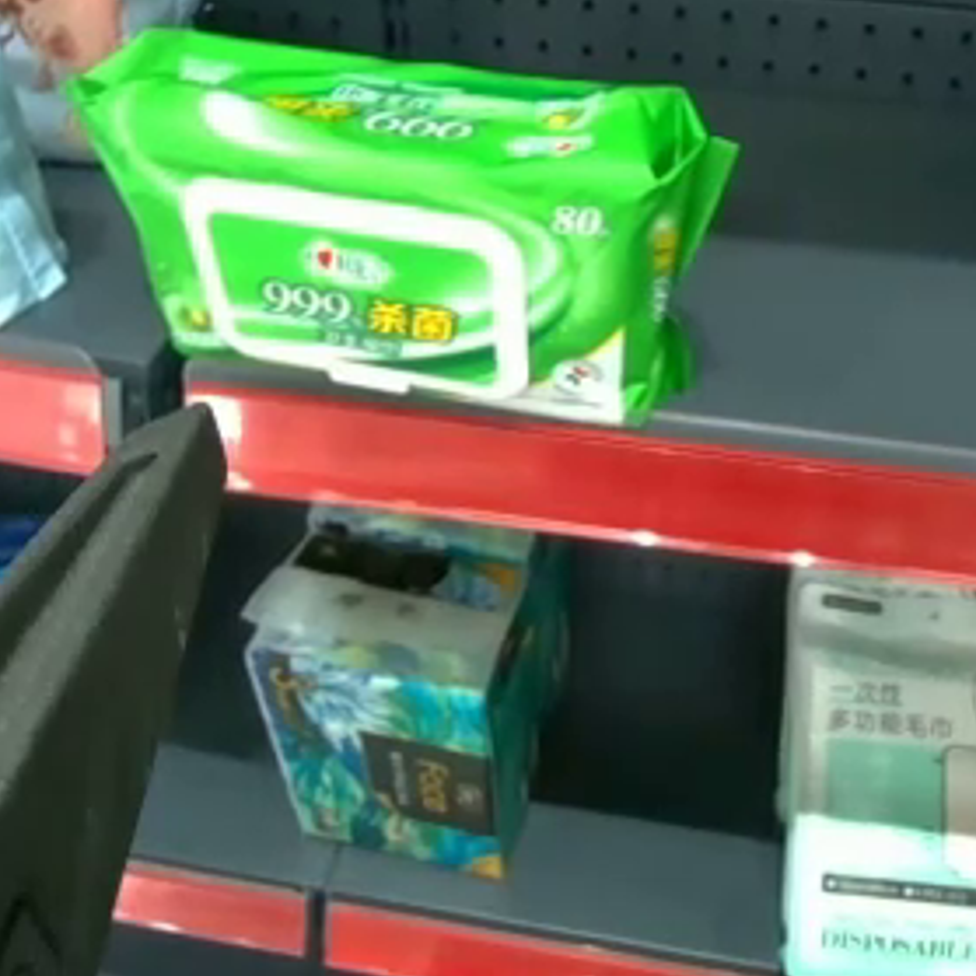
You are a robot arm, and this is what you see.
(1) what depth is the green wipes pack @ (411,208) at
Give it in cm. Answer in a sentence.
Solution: In this image, the depth of the green wipes pack @ (411,208) is roughly 34.8 cm.
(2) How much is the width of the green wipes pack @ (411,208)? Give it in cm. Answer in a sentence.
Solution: The physical width of the green wipes pack @ (411,208) comes out to 10.7 cm.
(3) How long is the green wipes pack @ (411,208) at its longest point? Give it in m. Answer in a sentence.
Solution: The longest visible dimension of the green wipes pack @ (411,208) is 0.187 m.
